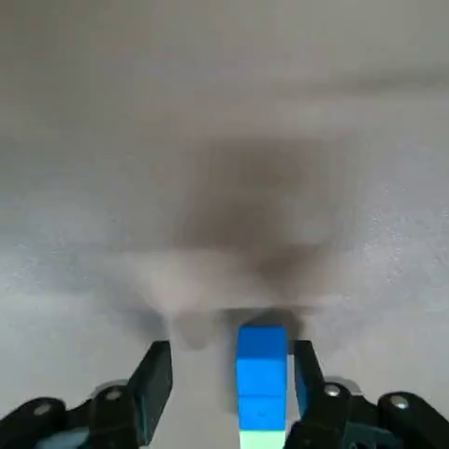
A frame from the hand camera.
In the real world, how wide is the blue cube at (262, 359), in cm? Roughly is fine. 2 centimeters
